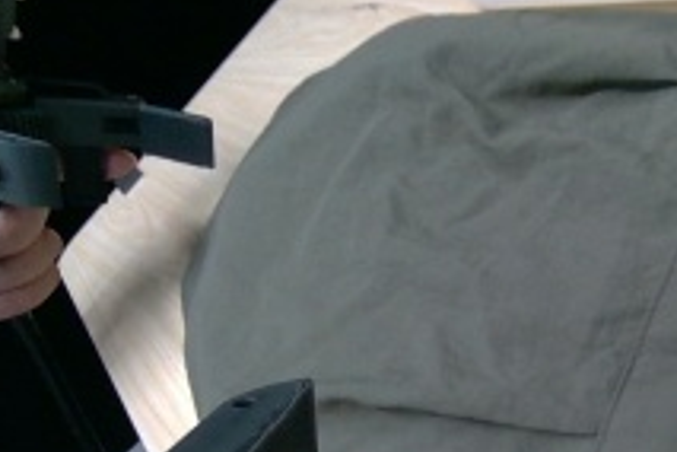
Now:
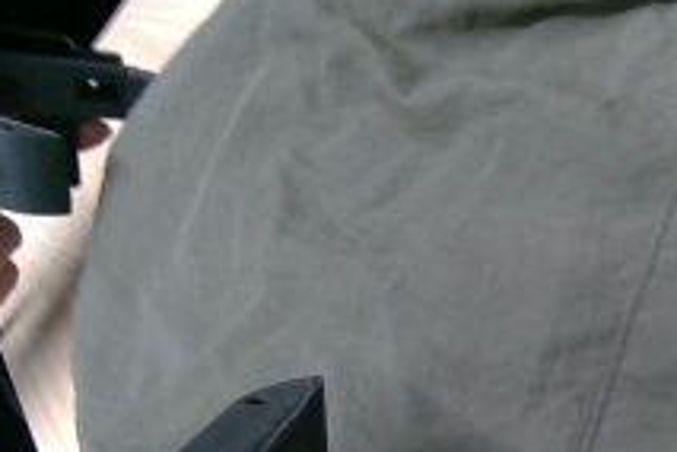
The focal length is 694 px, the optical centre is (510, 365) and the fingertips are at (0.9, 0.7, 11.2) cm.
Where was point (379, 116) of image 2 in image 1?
[469, 154]
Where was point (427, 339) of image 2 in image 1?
[507, 310]
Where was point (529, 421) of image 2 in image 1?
[580, 367]
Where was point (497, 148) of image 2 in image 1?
[562, 181]
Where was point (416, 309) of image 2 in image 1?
[498, 290]
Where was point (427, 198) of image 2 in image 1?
[506, 215]
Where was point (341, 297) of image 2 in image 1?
[439, 281]
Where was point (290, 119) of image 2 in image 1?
[399, 154]
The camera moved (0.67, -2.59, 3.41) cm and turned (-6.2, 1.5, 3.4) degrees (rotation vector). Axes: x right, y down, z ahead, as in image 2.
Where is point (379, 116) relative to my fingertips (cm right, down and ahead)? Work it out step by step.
Same point in image 1: (469, 154)
Lens distortion: small
Without the rotation = (469, 154) rotated by (6.2, -1.5, -3.4) degrees = (433, 72)
Parallax in x = 433 - 379 = 54 px
Pixels from centre = 433 - 510 = -77 px
Depth = (focal length × move right - pixels from centre × move ahead) / parallax = (694 × 0.67 - (-77) × 3.41) / 54 = (464.98 - (-262.57)) / 54 = 727.55 / 54 = 13.5 cm
Right of the camera = (x - centre x) × depth / focal length = (379 - 510) × 13.5 / 694 = -2.5 cm
Down from the camera = (y - centre y) × depth / focal length = (116 - 365) × 13.5 / 694 = -4.8 cm
From the fingertips = (right, down, depth) - fingertips = (-2.5, -4.8, 13.5) - (0.9, 0.7, 11.2) = (-3.4, -5.5, 2.3) cm
Between the fingers? no
